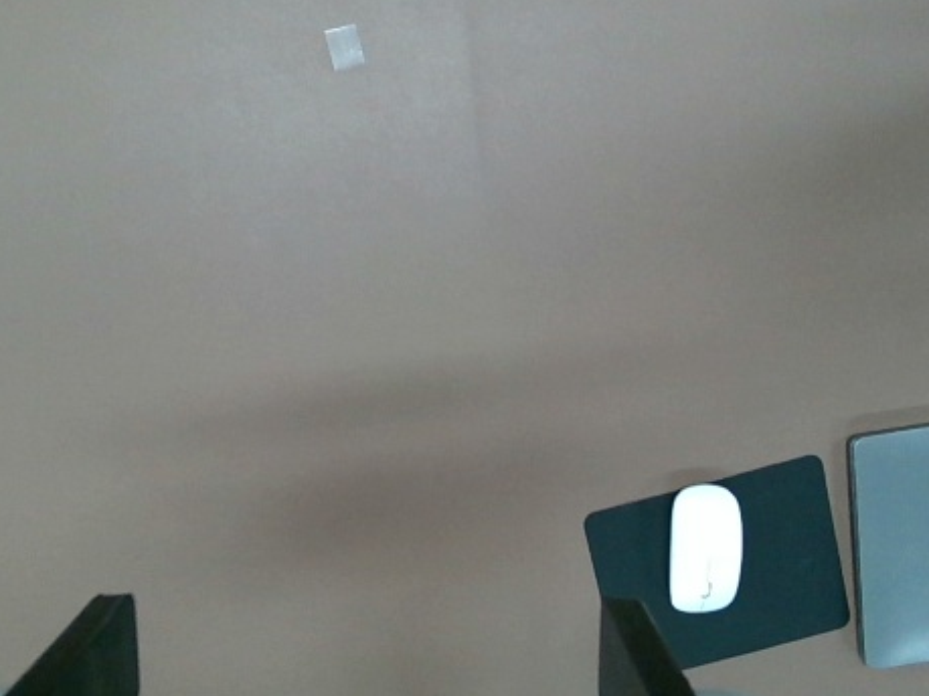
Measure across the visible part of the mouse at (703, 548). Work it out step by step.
True span: about 5.9 cm
Endpoints: (670, 548), (741, 548)
Span in pixels = 741 - 670 = 71 px
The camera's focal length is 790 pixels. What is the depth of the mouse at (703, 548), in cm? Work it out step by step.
Depth = focal length * true span / span in pixels = 790 * 5.9 / 71 = 65.6 cm
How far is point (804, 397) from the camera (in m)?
0.64
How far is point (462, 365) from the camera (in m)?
0.63
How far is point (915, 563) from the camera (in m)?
0.67
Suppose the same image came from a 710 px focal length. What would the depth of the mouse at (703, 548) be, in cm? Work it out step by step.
Depth = focal length * true span / span in pixels = 710 * 5.9 / 71 = 59.0 cm
